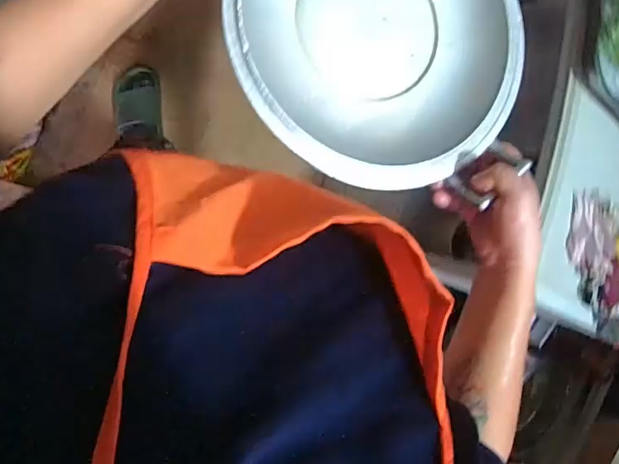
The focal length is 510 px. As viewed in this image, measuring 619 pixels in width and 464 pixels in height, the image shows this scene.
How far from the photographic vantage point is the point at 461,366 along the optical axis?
0.424 m

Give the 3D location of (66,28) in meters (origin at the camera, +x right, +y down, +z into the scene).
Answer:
(-0.148, -0.128, 0.275)

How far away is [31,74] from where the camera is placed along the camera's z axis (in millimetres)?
265

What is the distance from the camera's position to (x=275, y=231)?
288mm

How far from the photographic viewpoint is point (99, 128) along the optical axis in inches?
43.56

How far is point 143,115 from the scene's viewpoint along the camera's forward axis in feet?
3.655

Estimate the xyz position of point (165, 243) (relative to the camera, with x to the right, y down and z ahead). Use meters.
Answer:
(-0.070, 0.006, 0.242)

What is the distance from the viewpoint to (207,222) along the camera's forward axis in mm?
268

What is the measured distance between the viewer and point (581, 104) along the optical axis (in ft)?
2.137

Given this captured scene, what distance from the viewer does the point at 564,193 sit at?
2.149ft

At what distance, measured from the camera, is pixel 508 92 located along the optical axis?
1.413 ft
